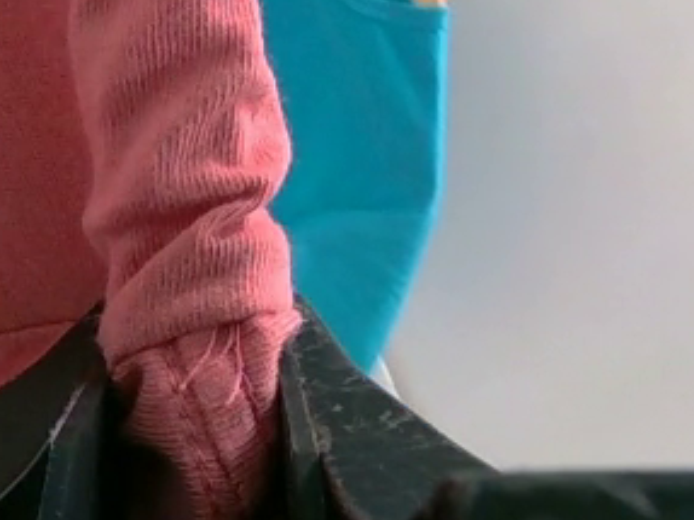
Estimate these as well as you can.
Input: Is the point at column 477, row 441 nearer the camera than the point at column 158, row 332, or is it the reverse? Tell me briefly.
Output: The point at column 158, row 332, by the look of it.
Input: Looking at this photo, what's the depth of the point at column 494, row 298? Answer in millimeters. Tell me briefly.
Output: Looks like 773 mm.
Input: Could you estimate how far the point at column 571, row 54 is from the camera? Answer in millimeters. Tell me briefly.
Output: The point at column 571, row 54 sits about 727 mm away.
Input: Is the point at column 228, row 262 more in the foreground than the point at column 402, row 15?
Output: Yep.
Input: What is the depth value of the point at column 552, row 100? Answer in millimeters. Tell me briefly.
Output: Somewhere near 737 mm.
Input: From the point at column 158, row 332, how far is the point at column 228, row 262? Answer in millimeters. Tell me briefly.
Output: Straight line: 12 mm.
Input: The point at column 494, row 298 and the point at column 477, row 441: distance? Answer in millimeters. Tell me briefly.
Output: It's about 118 mm.
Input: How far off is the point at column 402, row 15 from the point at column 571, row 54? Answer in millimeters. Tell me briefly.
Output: approx 193 mm
